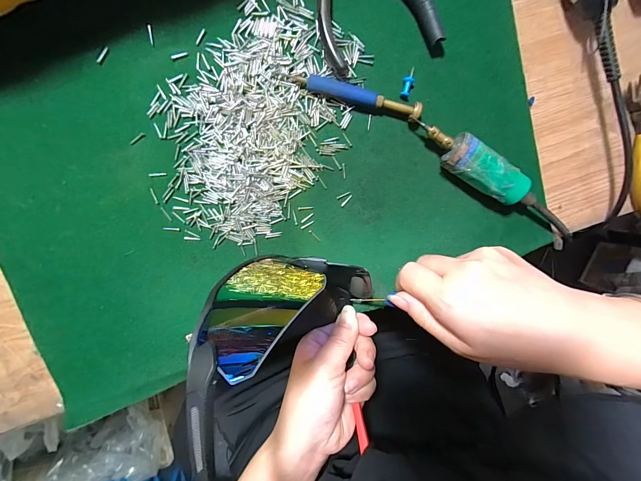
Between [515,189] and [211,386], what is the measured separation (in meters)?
0.241

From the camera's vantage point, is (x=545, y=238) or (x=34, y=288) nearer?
(x=34, y=288)

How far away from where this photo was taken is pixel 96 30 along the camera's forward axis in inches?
8.49

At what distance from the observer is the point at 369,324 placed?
0.243 m

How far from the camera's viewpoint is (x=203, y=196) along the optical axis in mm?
236

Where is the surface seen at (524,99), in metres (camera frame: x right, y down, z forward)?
(0.166, -0.115, 0.252)

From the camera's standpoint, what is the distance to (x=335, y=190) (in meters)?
0.247

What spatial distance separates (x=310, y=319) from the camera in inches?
10.04

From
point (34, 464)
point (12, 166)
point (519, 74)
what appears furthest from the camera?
point (34, 464)

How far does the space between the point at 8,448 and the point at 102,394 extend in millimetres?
742

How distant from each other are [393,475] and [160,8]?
0.345 m

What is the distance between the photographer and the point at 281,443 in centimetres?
22.2

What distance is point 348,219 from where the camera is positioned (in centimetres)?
25.2

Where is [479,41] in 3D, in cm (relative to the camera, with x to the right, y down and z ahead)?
(12.4, -15.5, 24.2)

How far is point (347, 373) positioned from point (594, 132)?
0.952 ft

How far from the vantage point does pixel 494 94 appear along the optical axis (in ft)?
0.822

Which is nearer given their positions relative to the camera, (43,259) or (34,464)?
(43,259)

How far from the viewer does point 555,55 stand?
251 millimetres

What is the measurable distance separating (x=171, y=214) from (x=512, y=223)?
0.280m

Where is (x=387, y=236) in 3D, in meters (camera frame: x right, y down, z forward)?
(0.055, -0.003, 0.256)

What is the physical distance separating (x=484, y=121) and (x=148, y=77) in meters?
0.258

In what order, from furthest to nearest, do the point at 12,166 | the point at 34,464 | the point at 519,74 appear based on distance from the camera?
the point at 34,464, the point at 519,74, the point at 12,166
